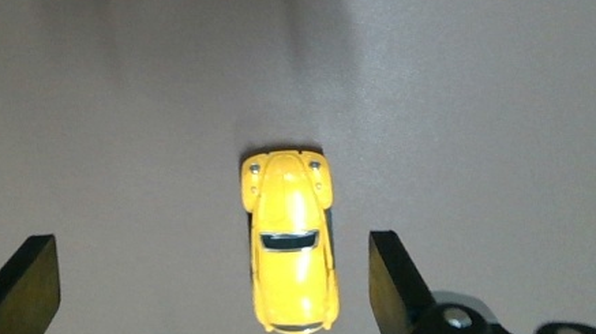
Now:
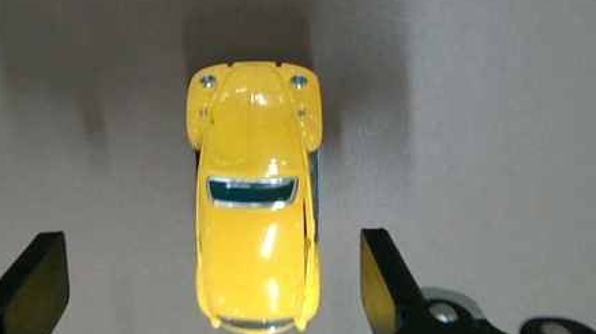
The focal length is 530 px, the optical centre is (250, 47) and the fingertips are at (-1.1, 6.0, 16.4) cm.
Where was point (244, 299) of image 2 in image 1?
[287, 311]
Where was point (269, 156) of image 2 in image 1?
[298, 215]
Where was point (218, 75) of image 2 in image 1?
[261, 163]
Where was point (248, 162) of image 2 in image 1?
[285, 221]
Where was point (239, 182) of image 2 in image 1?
[280, 234]
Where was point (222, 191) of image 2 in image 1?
[270, 241]
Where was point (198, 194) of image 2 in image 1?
[253, 244]
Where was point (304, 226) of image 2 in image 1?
[325, 260]
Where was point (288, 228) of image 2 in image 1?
[314, 261]
